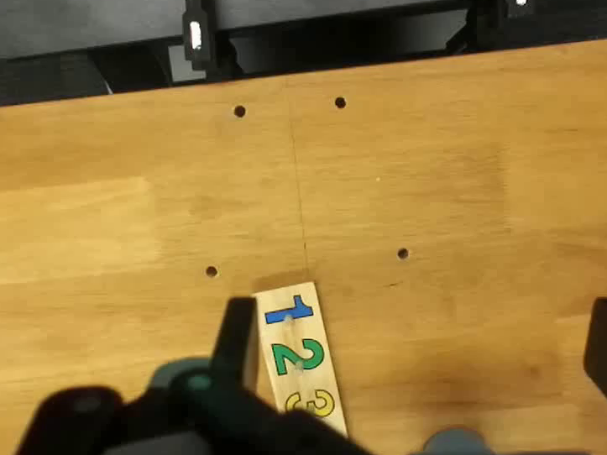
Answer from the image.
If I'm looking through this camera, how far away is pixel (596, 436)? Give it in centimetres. 51 centimetres
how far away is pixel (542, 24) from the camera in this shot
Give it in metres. 1.29 metres
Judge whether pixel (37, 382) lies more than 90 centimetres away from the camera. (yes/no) no
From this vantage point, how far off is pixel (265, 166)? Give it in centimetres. 50 centimetres
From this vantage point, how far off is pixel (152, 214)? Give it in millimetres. 511 millimetres
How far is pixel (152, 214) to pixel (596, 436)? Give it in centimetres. 42 centimetres
